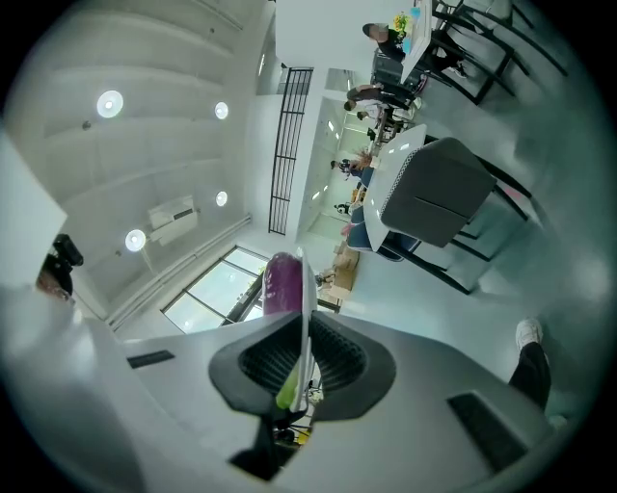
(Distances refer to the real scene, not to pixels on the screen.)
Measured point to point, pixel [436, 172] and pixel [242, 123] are 645 cm apart.
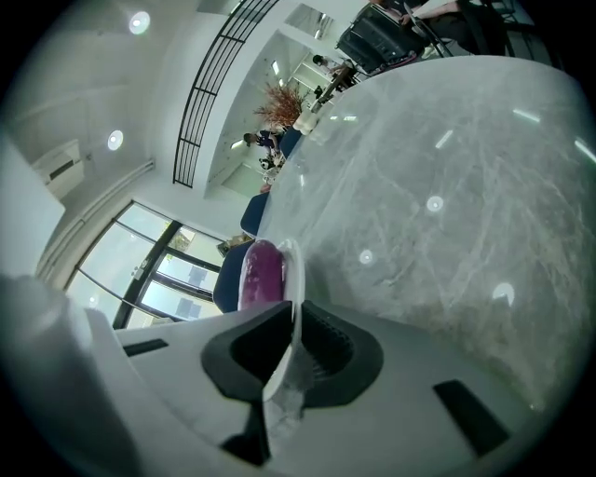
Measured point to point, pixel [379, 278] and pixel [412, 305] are 3 cm apart.
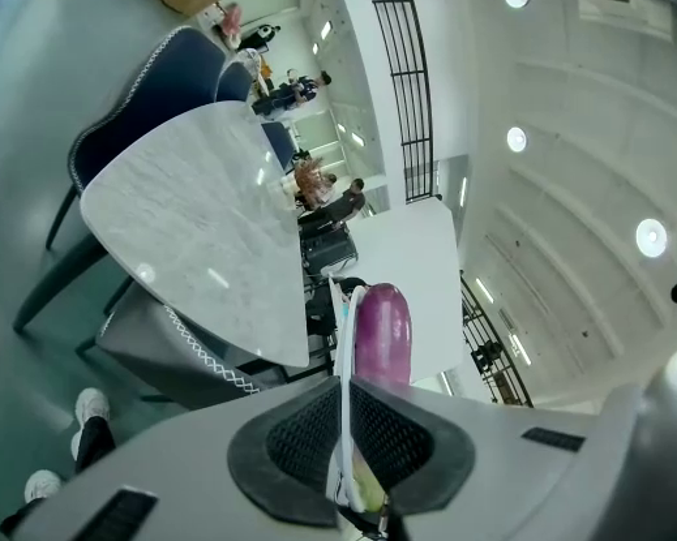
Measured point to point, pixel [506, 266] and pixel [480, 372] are 376 cm apart.
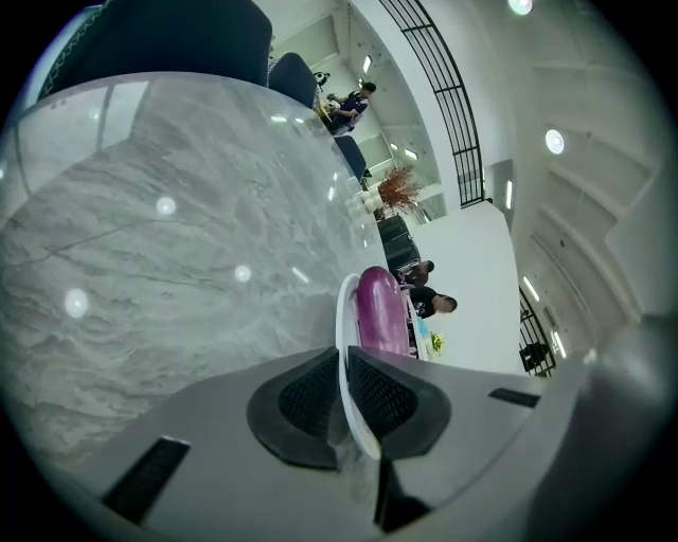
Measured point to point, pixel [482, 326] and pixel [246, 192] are 330 cm apart.
